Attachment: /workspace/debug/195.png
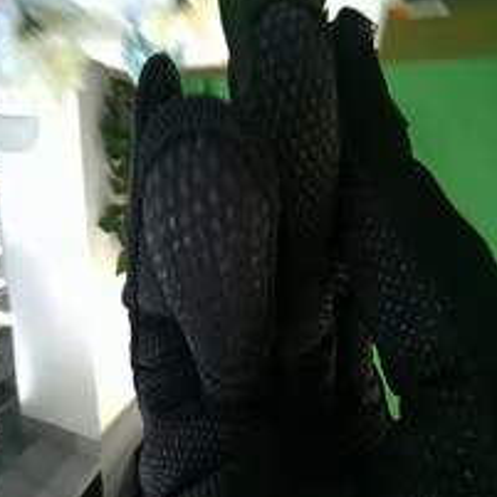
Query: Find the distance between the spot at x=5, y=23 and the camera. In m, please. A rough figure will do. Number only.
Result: 0.2
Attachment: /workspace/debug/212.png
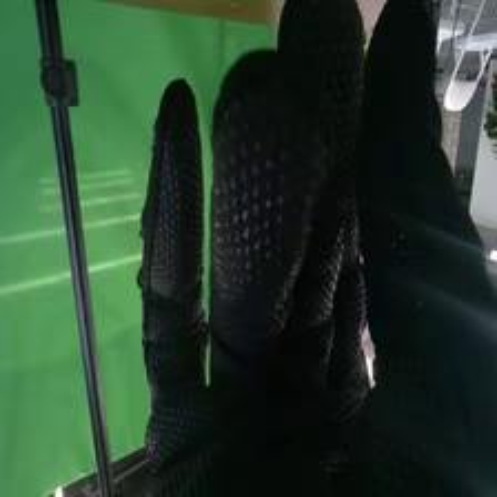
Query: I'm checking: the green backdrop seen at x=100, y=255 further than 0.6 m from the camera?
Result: Yes.
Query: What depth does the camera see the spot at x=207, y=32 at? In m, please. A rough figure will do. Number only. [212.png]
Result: 1.2
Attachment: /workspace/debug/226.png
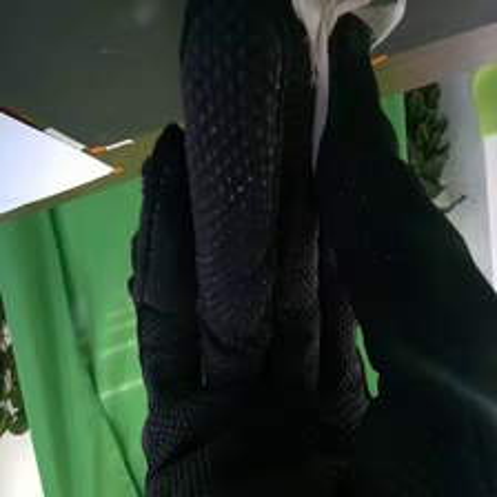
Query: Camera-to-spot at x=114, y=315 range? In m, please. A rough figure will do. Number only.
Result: 1.2
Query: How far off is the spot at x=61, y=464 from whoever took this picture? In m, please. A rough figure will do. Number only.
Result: 1.2
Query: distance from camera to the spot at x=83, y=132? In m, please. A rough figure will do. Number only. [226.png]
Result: 0.2
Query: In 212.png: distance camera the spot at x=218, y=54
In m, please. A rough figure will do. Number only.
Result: 1.2
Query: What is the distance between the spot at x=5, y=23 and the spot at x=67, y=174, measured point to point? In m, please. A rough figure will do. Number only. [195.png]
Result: 3.0
